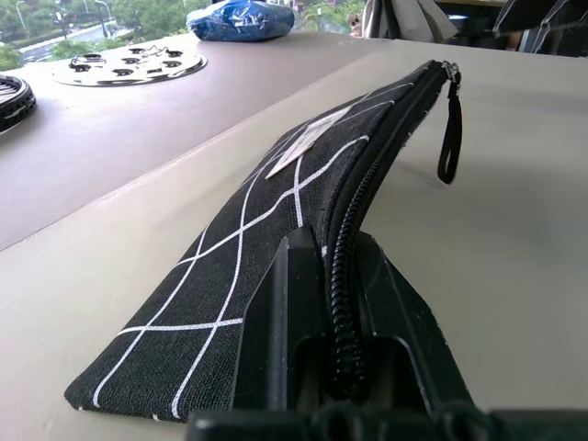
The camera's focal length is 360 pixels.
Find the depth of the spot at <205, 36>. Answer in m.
0.596 metres
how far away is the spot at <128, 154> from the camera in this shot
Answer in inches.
11.0 inches
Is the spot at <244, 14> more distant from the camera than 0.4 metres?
yes
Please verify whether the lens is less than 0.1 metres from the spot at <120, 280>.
no
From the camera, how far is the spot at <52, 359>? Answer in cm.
13.7 centimetres
